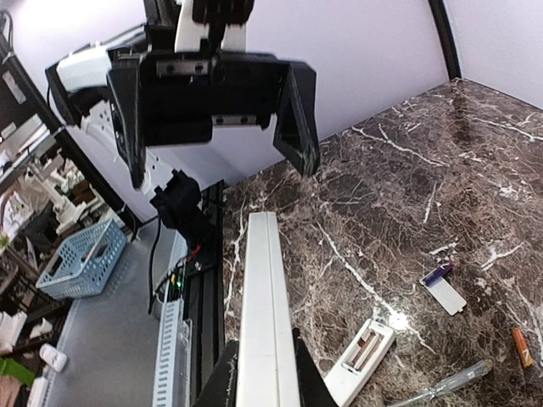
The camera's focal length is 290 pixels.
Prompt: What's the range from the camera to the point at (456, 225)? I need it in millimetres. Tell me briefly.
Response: The depth of the point at (456, 225) is 329 millimetres.

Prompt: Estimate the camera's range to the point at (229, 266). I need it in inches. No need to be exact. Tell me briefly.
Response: The camera is separated from the point at (229, 266) by 19 inches.

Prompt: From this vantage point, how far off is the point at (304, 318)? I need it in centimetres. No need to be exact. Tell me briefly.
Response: The range from the camera to the point at (304, 318) is 35 centimetres.

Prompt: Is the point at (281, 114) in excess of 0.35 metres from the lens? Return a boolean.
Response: false

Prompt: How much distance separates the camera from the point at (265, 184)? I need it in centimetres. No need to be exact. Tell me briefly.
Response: The camera is separated from the point at (265, 184) by 64 centimetres.

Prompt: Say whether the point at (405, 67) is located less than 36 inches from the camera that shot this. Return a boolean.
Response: true

